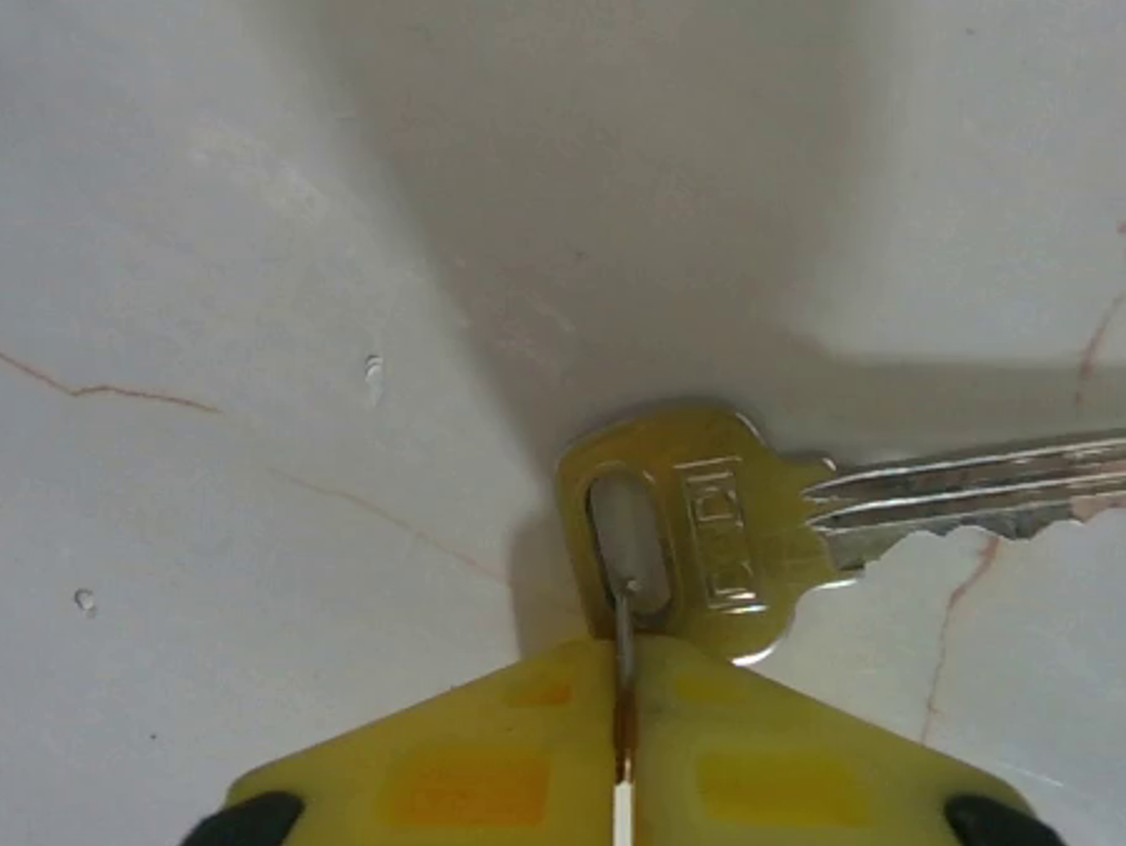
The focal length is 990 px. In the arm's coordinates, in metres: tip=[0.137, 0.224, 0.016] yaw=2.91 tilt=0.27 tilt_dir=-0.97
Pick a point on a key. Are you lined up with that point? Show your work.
Key: at (741, 534)
Where the gripper would land: (635, 656)
Gap right in the image ≈ 0.010 m
Gap up in the image ≈ 0.017 m
Image right, in the arm's axes = (cos(yaw), sin(yaw)) = (cos(2.91), sin(2.91)) = (-0.973, 0.230)
Image up, in the arm's axes = (-sin(yaw), cos(yaw)) = (-0.230, -0.973)
Move = gap right × image right + gap up × image up = 0.010 × (-0.973, 0.230) + 0.017 × (-0.230, -0.973) = (-0.014, -0.014) m
Goal = tip + move = (0.137, 0.224) + (-0.014, -0.014) = (0.123, 0.210) m
Length of the move = √((-0.014)² + (-0.014)²) = 0.01980 m
Lined up (within 0.02 m)? 0.01980 < 0.02, so yes
